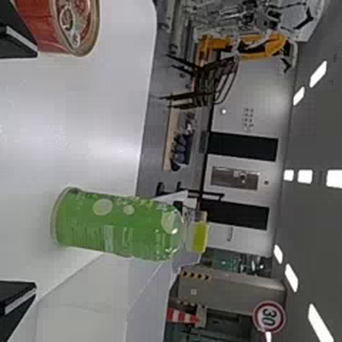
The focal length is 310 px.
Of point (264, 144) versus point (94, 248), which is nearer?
point (94, 248)

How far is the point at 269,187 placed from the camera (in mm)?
9272

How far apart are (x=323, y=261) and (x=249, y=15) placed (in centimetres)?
403.3

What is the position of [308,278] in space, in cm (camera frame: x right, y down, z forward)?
(265.7, 208.0, 580.3)

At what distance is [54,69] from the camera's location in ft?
1.01

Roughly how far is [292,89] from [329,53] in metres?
2.51

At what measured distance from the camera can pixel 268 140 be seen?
920.9 centimetres

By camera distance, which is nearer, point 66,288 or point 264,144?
point 66,288

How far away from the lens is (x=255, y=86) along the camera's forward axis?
919.4 centimetres

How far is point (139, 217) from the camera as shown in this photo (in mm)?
304

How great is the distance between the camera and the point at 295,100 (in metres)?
8.95

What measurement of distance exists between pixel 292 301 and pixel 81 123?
748.8 cm

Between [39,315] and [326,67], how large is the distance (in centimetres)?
751.7

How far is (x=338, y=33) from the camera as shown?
6.07m

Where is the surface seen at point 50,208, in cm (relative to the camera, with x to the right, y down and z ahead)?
(-12.5, 4.0, 32.8)

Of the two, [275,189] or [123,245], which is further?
[275,189]

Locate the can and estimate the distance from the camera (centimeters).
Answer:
(62, 23), 24.0 centimeters

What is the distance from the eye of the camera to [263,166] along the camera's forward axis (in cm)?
927.2
